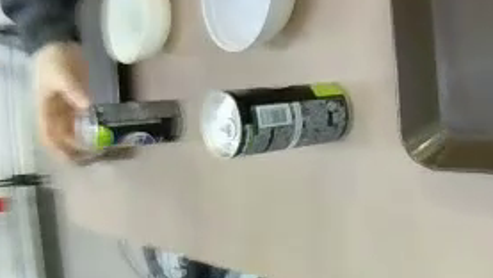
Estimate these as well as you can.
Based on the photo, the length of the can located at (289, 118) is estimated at 122 mm.
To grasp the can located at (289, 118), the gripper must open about 46 mm.
